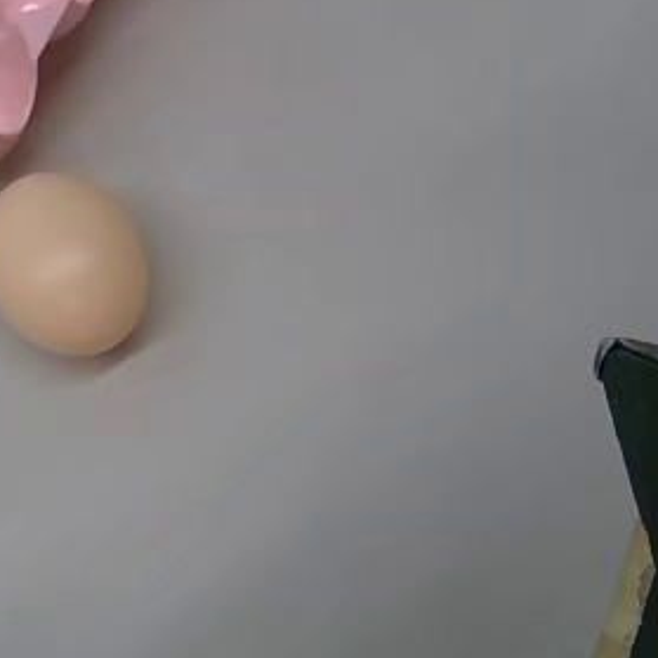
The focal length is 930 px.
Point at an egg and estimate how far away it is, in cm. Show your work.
Location: (62, 253)
Opposite edges: (64, 175), (64, 352)
Apparent size = 352 - 175 = 177 px
Real size ≈ 4.3 cm
Distance = focal length × real size / apparent size = 930 × 4.3 / 177 = 22.6 cm
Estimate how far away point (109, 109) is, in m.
0.268
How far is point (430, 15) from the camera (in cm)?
27.2
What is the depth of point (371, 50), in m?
0.268
